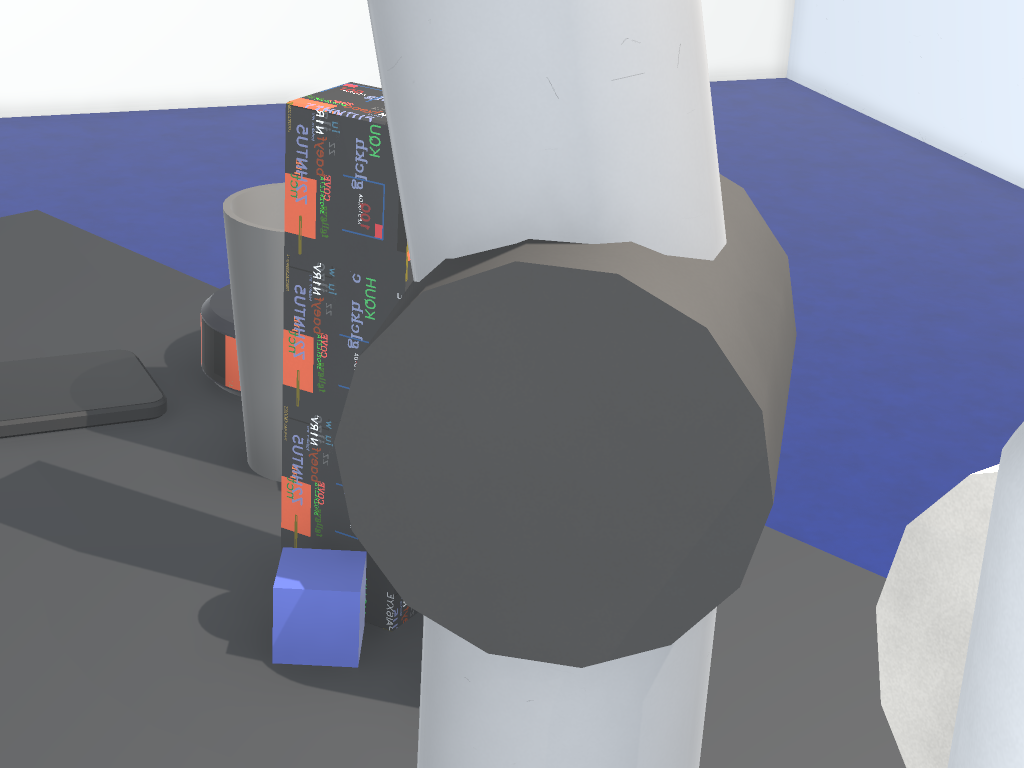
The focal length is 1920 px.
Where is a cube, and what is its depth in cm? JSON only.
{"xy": [319, 607], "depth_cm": 66.0}
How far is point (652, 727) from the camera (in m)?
0.441
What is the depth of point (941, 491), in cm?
249.6
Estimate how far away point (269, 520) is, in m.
0.769
